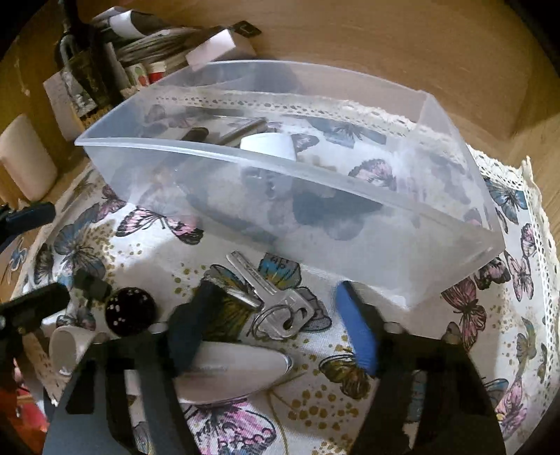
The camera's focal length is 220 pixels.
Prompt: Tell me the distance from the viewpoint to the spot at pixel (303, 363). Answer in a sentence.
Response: In camera coordinates, the spot at pixel (303, 363) has a depth of 3.8 in.

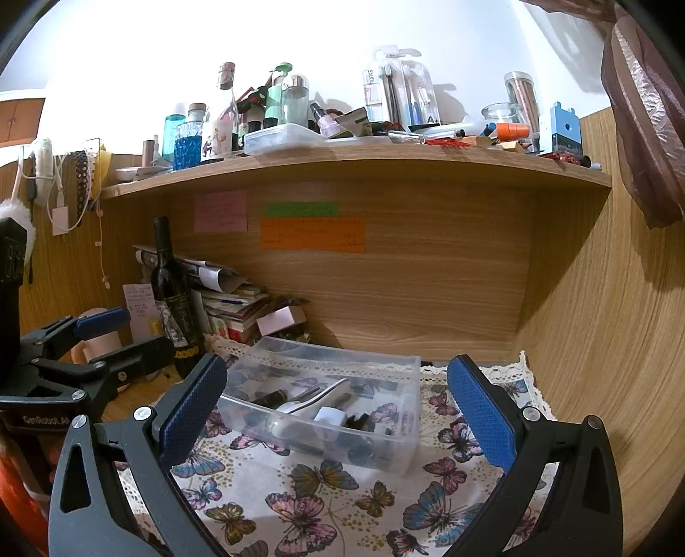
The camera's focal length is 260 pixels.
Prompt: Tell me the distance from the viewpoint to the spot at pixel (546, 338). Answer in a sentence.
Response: In camera coordinates, the spot at pixel (546, 338) has a depth of 12.1 in.

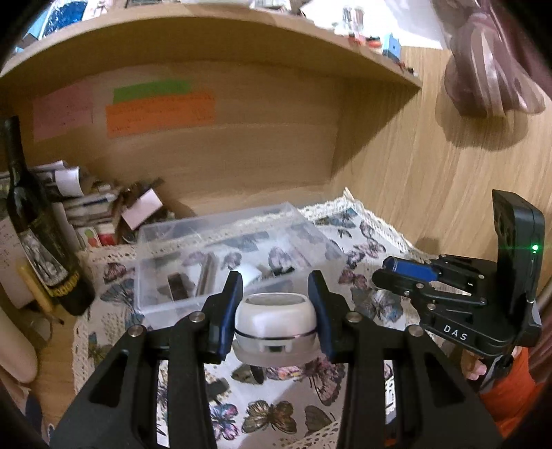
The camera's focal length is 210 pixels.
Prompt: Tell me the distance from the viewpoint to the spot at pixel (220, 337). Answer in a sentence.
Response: In camera coordinates, the spot at pixel (220, 337) has a depth of 2.8 in.

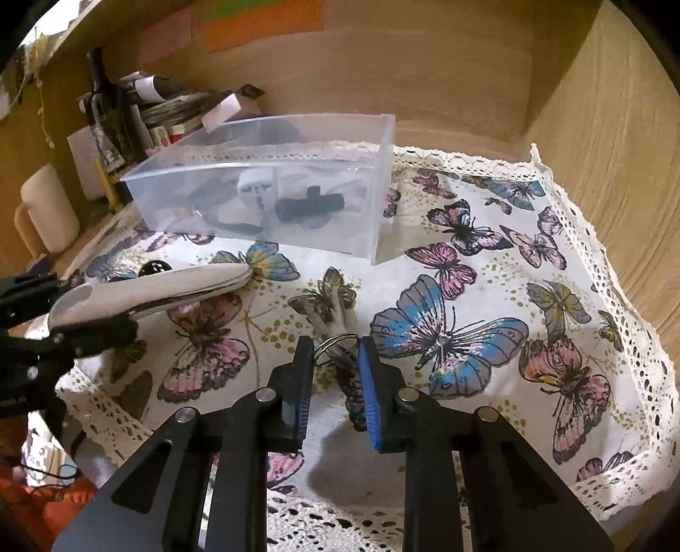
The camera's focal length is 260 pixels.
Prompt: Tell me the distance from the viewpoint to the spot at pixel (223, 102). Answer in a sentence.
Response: In camera coordinates, the spot at pixel (223, 102) has a depth of 11.6 in.

